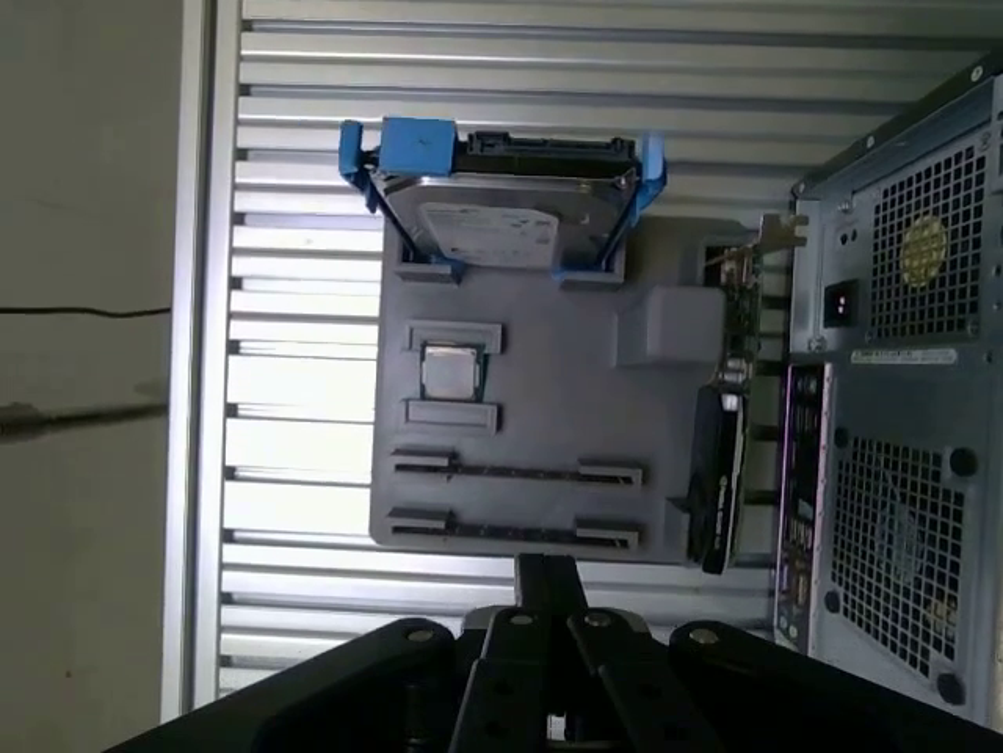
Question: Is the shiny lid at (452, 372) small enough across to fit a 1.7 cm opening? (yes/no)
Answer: no

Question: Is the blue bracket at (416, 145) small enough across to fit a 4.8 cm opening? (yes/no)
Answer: yes

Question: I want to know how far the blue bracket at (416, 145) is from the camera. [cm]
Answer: 22.0

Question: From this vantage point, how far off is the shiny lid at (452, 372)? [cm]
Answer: 36.5

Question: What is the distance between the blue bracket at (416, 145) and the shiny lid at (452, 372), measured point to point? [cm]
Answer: 16.5

